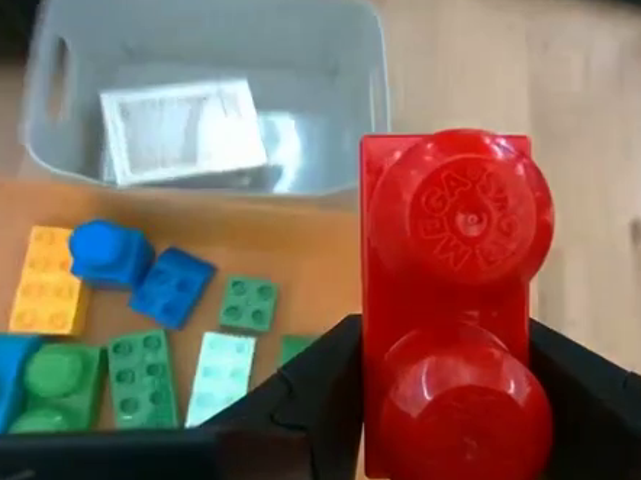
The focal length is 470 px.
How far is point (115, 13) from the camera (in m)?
0.300
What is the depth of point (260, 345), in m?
0.307
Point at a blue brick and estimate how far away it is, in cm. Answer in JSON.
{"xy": [166, 298], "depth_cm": 28.5}
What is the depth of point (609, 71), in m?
0.462
